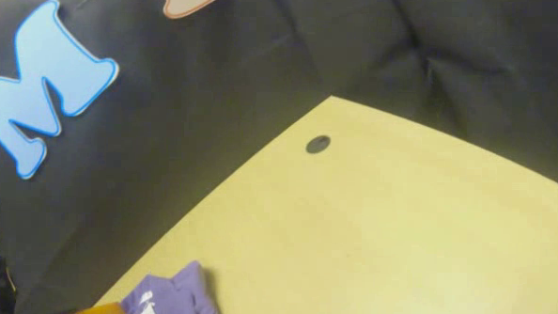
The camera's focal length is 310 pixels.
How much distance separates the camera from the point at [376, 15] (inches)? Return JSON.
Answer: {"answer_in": 24.4}
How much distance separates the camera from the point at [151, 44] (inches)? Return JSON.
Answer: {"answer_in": 22.0}
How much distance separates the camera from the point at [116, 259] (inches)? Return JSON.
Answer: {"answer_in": 27.3}
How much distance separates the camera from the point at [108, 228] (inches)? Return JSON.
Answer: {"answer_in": 26.0}
